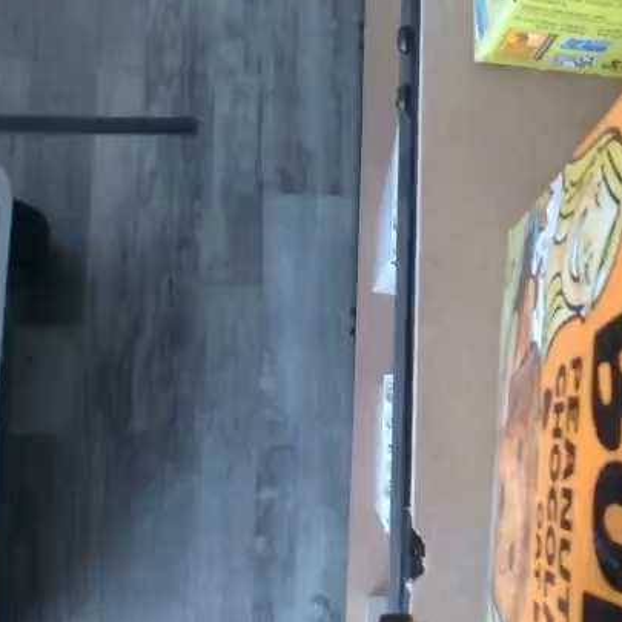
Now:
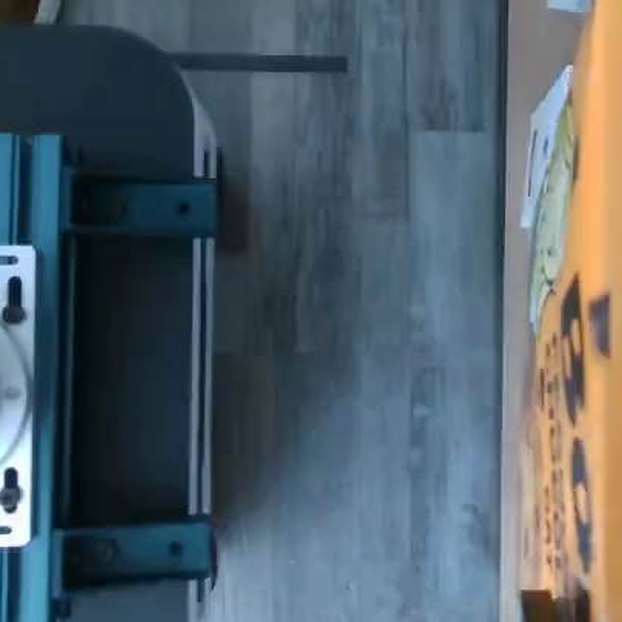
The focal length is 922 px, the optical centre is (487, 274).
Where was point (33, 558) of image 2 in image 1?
out of view
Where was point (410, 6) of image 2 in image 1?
[267, 68]
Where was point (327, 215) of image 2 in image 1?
[171, 283]
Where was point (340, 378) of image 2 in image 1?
[178, 459]
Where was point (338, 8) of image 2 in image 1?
[190, 69]
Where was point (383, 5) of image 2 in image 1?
[238, 66]
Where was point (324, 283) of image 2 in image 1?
[165, 355]
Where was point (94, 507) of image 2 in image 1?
out of view
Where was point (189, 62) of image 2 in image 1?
[27, 124]
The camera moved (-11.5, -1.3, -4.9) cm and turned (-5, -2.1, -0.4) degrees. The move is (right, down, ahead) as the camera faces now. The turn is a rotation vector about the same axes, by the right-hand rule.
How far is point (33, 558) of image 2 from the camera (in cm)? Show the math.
Match in image 1: out of view, so can't triangulate
Depth by eye: about 58.2 cm
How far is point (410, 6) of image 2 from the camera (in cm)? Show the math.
Match in image 1: (267, 68)
Lens distortion: small
Without the rotation = (267, 68) rotated by (5, 2.1, 0.4) degrees = (299, -18)
Disparity in x = 299 - 410 = -111 px
Pixels from centre = 299 - 487 = -188 px
Depth = (focal length * move right - pixels from centre * move ahead) / disparity = (922 * (-11.5) - (-188) * (-4.9)) / (-111) = (-10603 - 921.2) / (-111) = -11524.2 / (-111) = 103.8 cm
